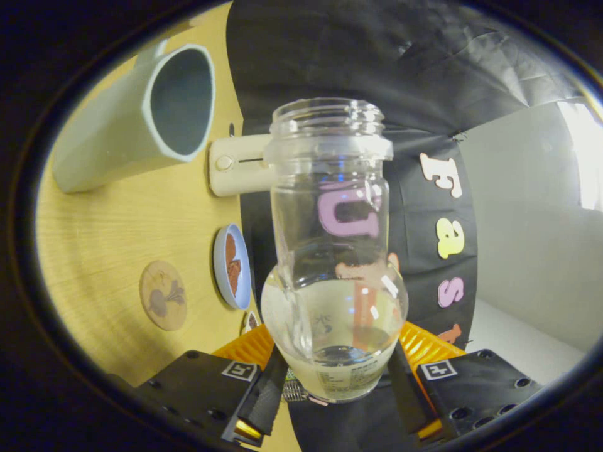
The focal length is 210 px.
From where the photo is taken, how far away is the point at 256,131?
0.800m

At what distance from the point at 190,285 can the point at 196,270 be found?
0.037 m

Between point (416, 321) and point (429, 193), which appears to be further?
point (429, 193)

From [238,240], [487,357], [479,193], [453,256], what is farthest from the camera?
[479,193]

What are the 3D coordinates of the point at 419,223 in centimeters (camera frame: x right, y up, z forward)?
(61.4, 2.2, 95.8)

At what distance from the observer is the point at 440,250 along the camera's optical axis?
37.26 inches

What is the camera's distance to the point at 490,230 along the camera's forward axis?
1.154m

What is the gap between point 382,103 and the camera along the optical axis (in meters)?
0.733

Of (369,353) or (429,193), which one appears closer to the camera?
(369,353)

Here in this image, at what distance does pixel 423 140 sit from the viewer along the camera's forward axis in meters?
1.056

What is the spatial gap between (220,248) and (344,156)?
328 mm

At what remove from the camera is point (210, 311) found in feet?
0.894

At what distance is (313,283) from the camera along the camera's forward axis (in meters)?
0.070

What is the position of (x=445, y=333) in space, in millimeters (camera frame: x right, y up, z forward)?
(803, -737, 828)

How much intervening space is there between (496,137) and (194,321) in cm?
192.1

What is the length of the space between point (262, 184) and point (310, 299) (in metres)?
0.351

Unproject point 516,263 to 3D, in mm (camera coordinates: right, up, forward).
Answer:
(1623, -323, 904)

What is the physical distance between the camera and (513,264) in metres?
0.927

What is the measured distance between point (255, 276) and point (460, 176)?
1.488 metres

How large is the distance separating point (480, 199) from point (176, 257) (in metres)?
1.895

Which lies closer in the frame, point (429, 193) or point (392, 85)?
point (392, 85)

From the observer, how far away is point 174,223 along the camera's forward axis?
0.761 ft

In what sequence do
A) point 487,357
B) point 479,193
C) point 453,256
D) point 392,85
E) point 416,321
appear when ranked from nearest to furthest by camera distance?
point 487,357 → point 392,85 → point 416,321 → point 453,256 → point 479,193
